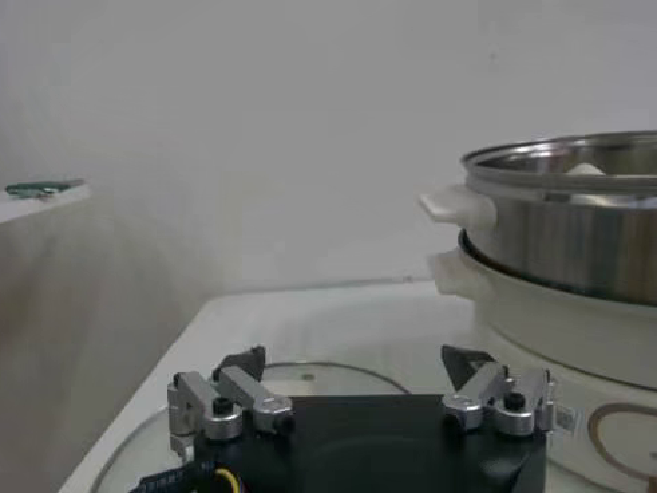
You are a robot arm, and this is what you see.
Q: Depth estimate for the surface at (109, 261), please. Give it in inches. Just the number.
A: 29.0
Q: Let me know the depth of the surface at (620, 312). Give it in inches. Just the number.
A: 9.8
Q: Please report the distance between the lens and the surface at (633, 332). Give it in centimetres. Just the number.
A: 24.9
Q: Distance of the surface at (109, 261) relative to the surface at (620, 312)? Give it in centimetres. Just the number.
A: 72.5
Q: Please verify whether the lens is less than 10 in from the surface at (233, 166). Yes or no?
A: No
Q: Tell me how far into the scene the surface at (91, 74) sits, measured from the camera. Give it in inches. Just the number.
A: 25.6
